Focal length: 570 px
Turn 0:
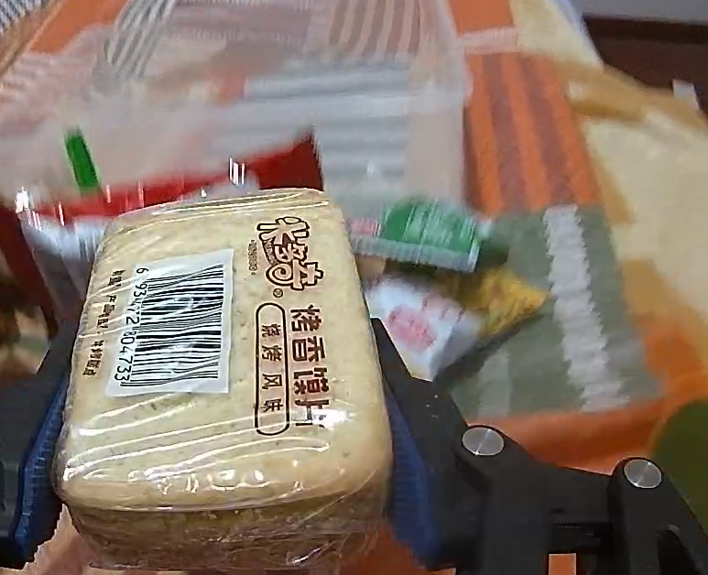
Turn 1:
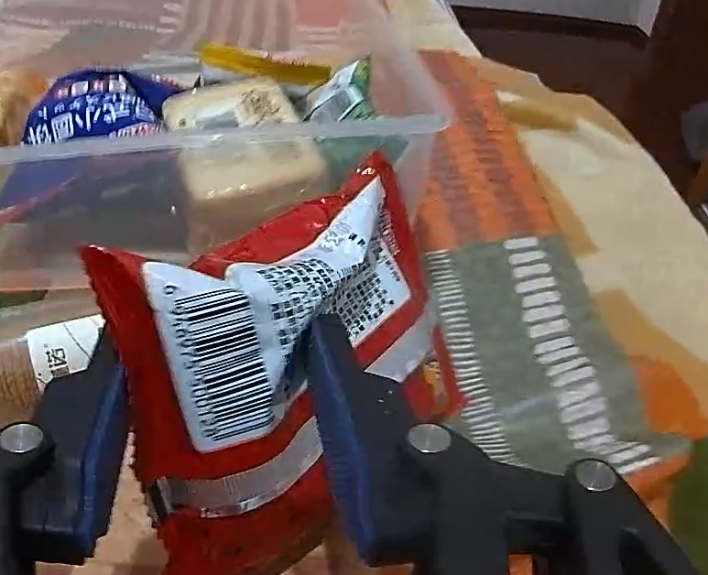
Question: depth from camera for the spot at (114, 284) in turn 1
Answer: Approximately 9.1 centimetres

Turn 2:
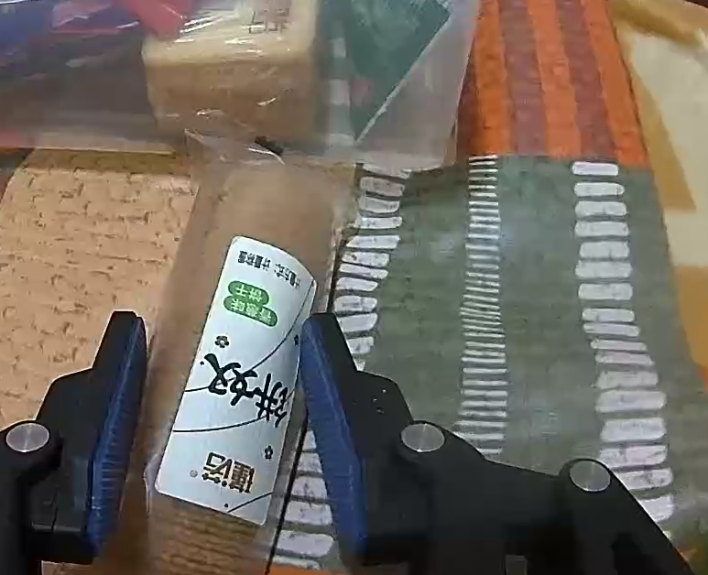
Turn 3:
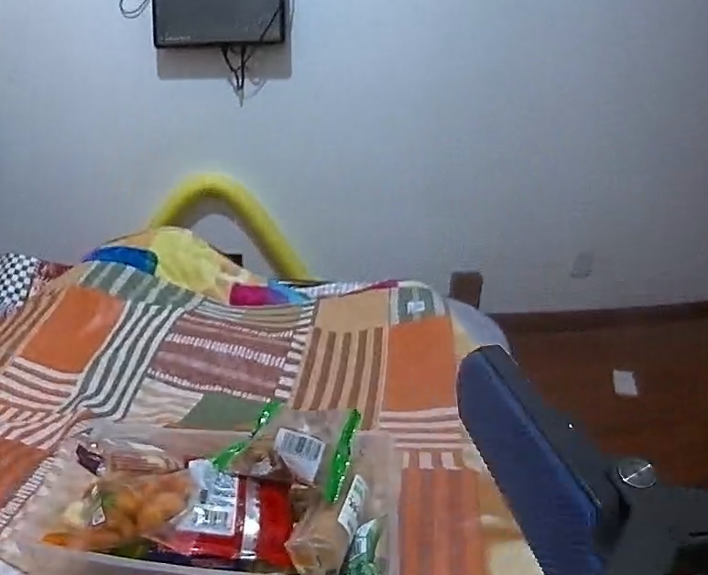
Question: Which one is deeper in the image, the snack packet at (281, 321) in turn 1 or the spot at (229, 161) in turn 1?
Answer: The spot at (229, 161) in turn 1

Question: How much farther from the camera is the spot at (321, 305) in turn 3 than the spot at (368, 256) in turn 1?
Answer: 79.2 centimetres

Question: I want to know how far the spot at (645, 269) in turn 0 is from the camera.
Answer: Approximately 22.4 centimetres

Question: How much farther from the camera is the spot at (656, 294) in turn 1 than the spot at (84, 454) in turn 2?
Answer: 15.0 centimetres

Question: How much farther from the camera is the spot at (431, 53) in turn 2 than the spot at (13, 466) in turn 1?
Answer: 6.6 centimetres

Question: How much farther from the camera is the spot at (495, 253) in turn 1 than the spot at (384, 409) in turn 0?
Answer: 14.3 centimetres

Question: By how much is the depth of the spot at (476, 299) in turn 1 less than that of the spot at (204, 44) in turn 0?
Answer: 37.1 centimetres

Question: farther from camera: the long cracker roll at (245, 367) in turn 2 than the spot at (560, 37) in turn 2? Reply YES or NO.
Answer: NO

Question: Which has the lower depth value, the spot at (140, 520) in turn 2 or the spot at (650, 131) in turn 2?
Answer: The spot at (140, 520) in turn 2

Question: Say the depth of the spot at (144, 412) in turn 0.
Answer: Approximately 7.6 centimetres

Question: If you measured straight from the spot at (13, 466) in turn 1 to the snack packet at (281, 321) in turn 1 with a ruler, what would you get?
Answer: Approximately 5.8 centimetres

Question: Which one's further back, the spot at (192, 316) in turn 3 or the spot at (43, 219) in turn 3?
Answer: The spot at (43, 219) in turn 3

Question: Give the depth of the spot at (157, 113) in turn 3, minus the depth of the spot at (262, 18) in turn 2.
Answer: 147.3 centimetres

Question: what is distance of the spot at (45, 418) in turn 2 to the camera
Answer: Approximately 8.0 centimetres

